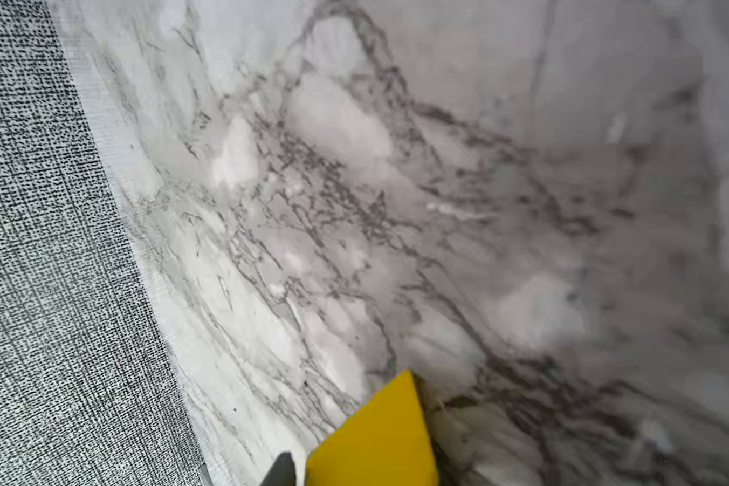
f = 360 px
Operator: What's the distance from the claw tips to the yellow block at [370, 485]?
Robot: 1.7 cm
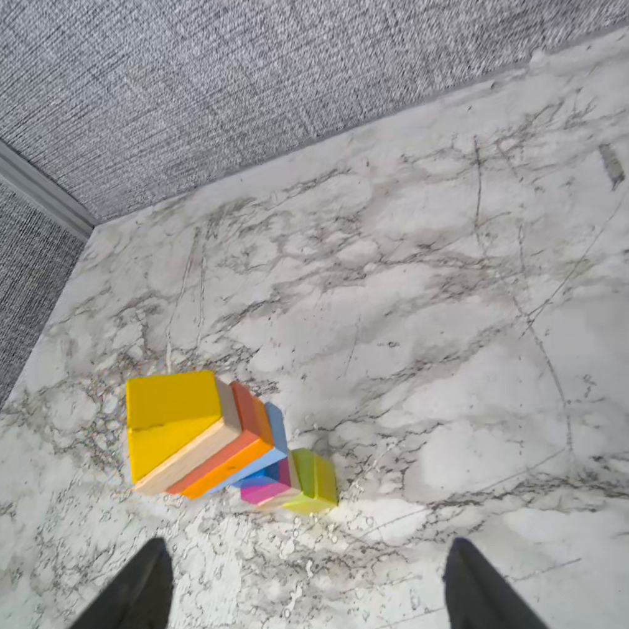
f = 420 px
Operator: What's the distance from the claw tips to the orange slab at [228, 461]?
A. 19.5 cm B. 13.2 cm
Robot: B
